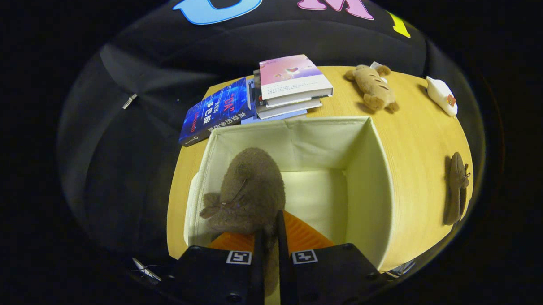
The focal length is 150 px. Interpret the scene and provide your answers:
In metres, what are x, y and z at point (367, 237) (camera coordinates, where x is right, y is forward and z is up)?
(0.110, 0.112, -0.111)

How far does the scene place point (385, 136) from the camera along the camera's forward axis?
10.89 inches

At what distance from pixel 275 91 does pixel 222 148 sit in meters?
0.20

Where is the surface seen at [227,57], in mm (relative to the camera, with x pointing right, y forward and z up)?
(-185, 475, 464)

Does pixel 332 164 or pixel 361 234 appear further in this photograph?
pixel 332 164

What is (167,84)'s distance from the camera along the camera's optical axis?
52.7 centimetres

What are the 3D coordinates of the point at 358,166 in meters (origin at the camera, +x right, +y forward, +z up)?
(0.124, 0.183, -0.022)

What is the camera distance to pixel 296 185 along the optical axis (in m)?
0.27

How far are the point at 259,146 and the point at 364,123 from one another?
0.469 ft

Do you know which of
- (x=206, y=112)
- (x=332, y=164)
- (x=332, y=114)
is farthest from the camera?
(x=206, y=112)

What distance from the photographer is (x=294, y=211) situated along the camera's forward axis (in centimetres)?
24.2

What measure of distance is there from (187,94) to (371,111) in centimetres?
81.3

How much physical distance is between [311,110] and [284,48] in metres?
0.36

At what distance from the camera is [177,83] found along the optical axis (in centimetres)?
54.7

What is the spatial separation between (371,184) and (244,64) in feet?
2.16

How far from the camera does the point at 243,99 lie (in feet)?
1.14

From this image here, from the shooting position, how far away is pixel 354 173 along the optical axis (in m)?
0.20

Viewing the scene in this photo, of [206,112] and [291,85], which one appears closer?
[291,85]

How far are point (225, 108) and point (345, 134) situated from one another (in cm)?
31.1

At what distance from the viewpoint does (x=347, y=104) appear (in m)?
0.35

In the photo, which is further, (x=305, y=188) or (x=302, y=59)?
(x=302, y=59)

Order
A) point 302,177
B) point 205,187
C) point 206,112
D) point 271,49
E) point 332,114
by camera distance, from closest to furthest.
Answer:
point 205,187
point 302,177
point 332,114
point 206,112
point 271,49

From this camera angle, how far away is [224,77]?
1.908 ft
